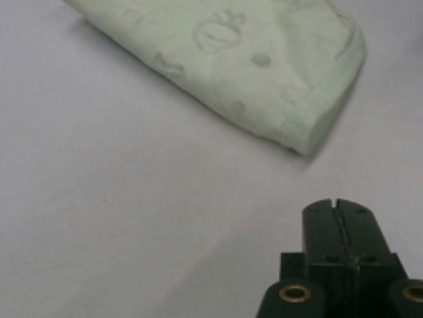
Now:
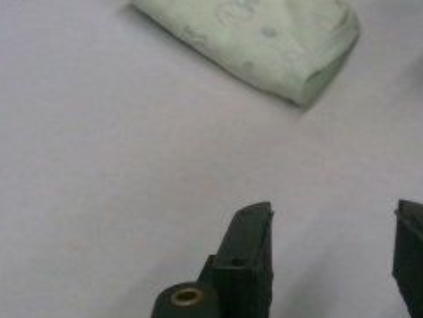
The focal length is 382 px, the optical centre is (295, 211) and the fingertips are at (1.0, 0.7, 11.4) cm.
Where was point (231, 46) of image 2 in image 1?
[216, 80]
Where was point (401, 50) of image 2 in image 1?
[416, 74]
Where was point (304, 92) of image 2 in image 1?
[310, 141]
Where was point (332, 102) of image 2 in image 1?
[342, 149]
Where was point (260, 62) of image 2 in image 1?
[253, 102]
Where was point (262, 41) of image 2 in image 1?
[254, 73]
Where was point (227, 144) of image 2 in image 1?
[217, 213]
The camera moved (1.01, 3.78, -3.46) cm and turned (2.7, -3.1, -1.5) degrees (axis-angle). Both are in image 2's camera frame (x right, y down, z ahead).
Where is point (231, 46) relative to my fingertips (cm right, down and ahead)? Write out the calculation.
Same point in image 1: (216, 80)
Lens distortion: small
Corrected for the turn = (216, 80) rotated by (-2.7, 3.1, 1.5) degrees = (241, 99)
Shift in y = 99 − 46 = 53 px
Pixels from centre = 99 − 211 = -112 px
Depth = (focal length × move down − pixels from centre × move ahead) ÷ shift = (382 × 3.78 − (-112) × (-3.46)) ÷ 53 = (1443.96 − 387.52) ÷ 53 = 1056.44 ÷ 53 = 19.9 cm
Right of the camera = (x − centre x) × depth ÷ focal length = (231 − 295) × 19.9 ÷ 382 = -3.3 cm
Down from the camera = (y − centre y) × depth ÷ focal length = (46 − 211) × 19.9 ÷ 382 = -8.6 cm
Offset = (right, down, depth) − fingertips = (-3.3, -8.6, 19.9) − (1.0, 0.7, 11.4) = (-4.3, -9.3, 8.5) cm
Would closing now pinch that exact spot? no
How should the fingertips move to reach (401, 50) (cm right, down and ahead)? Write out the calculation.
Same point in image 1: (416, 74)
Lens distortion: small
Corrected for the turn = (416, 74) rotated by (-2.7, 3.1, 1.5) degrees = (440, 95)
Shift in y = 95 − 50 = 45 px
Pixels from centre = 95 − 211 = -116 px
Depth = (focal length × move down − pixels from centre × move ahead) ÷ shift = (382 × 3.78 − (-116) × (-3.46)) ÷ 45 = (1443.96 − 401.36) ÷ 45 = 1042.6 ÷ 45 = 23.2 cm
Right of the camera = (x − centre x) × depth ÷ focal length = (401 − 295) × 23.2 ÷ 382 = 6.4 cm
Down from the camera = (y − centre y) × depth ÷ focal length = (50 − 211) × 23.2 ÷ 382 = -9.8 cm
Offset = (right, down, depth) − fingertips = (6.4, -9.8, 23.2) − (1.0, 0.7, 11.4) = (5.4, -10.5, 11.8) cm
Would closing now pinch that exact spot? no
